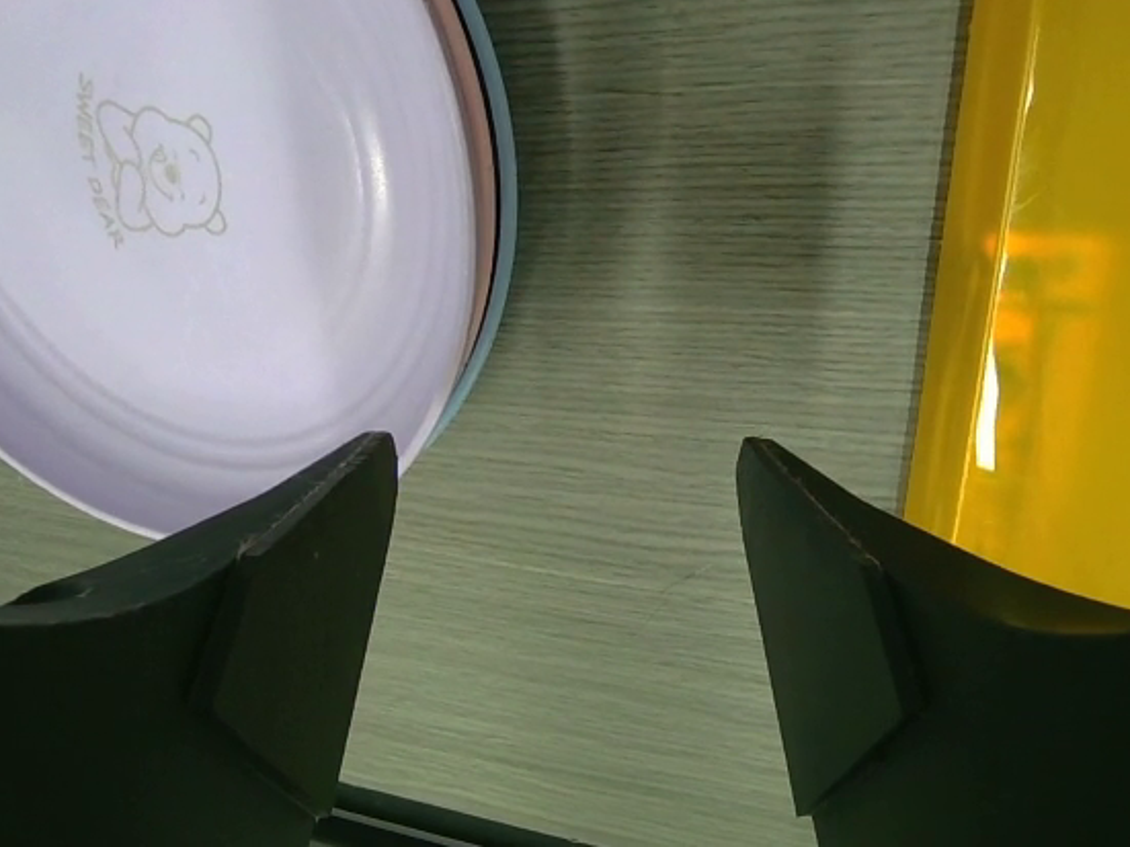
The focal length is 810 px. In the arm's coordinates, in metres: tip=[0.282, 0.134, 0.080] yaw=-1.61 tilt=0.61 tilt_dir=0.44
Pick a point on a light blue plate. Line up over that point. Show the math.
Light blue plate: pixel (499, 109)
Spot straight below the gripper: (644, 345)
Gap right in the picture ≈ -0.025 m
Gap up in the picture ≈ 0.059 m
Picture right, in the arm's axes = (cos(yaw), sin(yaw)) = (cos(-1.61), sin(-1.61)) = (-0.039, -0.999)
Picture up, in the arm's axes = (-sin(yaw), cos(yaw)) = (0.999, -0.039)
Move = gap right × picture right + gap up × picture up = -0.025 × (-0.039, -0.999) + 0.059 × (0.999, -0.039) = (0.060, 0.023) m
Goal = tip + move = (0.282, 0.134) + (0.060, 0.023) = (0.342, 0.157) m
Distance to move = √(0.060² + 0.023²) = 0.064 m
Lined up before moving (within 0.02 m)? 0.064 ≥ 0.02, so no
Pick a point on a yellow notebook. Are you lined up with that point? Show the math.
Yellow notebook: pixel (1073, 458)
Spot straight below the gripper: (644, 345)
Gap right in the picture ≈ 0.098 m
Gap up in the picture ≈ -0.010 m
Picture right, in the arm's axes = (cos(yaw), sin(yaw)) = (cos(-1.61), sin(-1.61)) = (-0.039, -0.999)
Picture up, in the arm's axes = (-sin(yaw), cos(yaw)) = (0.999, -0.039)
Move = gap right × picture right + gap up × picture up = 0.098 × (-0.039, -0.999) + (-0.010) × (0.999, -0.039) = (-0.014, -0.098) m
Goal = tip + move = (0.282, 0.134) + (-0.014, -0.098) = (0.268, 0.036) m
Distance to move = √((-0.014)² + (-0.098)²) = 0.099 m
Lined up (within 0.02 m)? 0.099 ≥ 0.02, so no
